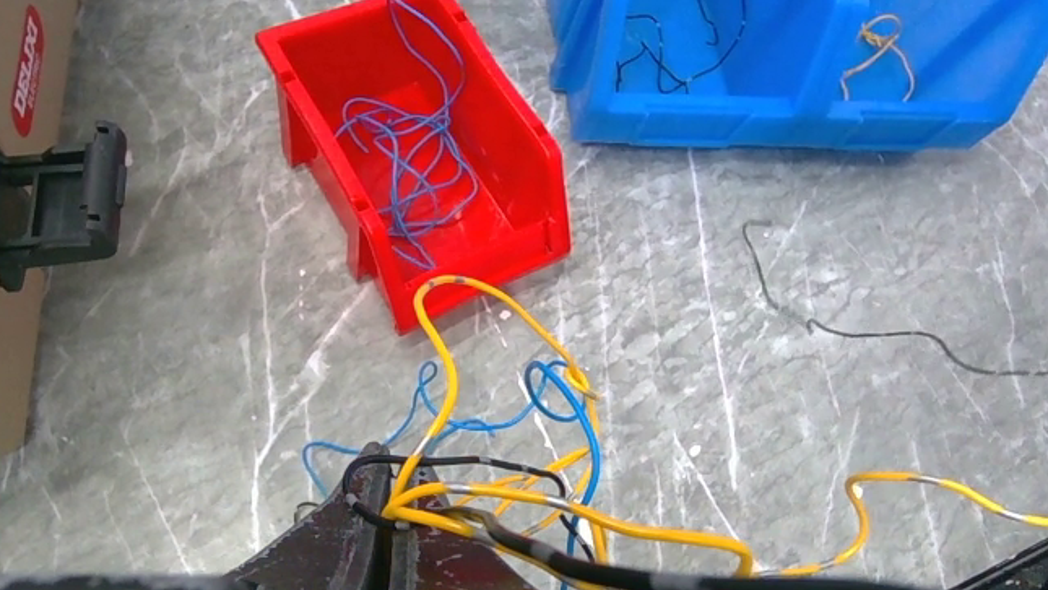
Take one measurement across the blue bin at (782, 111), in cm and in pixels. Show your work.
Physical span: about 31.6 cm
Edges: (551, 67), (1040, 67)
Span in the image = 1040 - 551 = 489 px
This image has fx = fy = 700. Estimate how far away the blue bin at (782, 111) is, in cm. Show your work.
Distance = focal length * physical span / span in the image = 700 * 31.6 / 489 = 45.2 cm
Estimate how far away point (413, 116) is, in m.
0.467
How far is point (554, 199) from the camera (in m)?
0.404
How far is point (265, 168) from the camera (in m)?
0.451
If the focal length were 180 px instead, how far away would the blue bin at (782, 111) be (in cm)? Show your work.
Distance = focal length * physical span / span in the image = 180 * 31.6 / 489 = 11.6 cm
